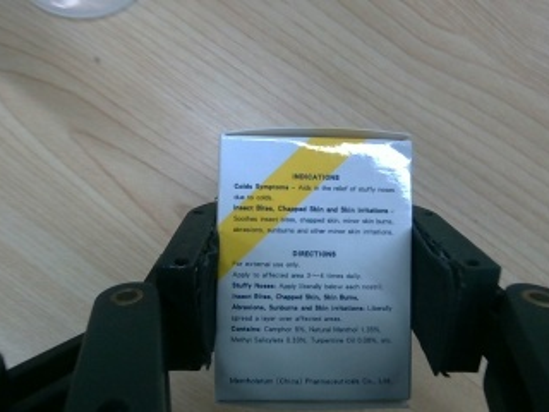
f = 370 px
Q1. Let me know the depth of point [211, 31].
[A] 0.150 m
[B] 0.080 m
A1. [A]

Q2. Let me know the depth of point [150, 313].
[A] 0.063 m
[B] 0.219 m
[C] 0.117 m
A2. [A]

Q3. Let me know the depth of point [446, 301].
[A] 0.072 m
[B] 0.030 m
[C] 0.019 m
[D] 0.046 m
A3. [A]

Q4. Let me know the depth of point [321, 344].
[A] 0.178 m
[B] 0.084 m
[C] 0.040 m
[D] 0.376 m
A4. [B]

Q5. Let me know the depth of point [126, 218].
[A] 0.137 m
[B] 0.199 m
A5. [A]

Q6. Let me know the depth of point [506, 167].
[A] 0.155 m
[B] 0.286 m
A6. [A]

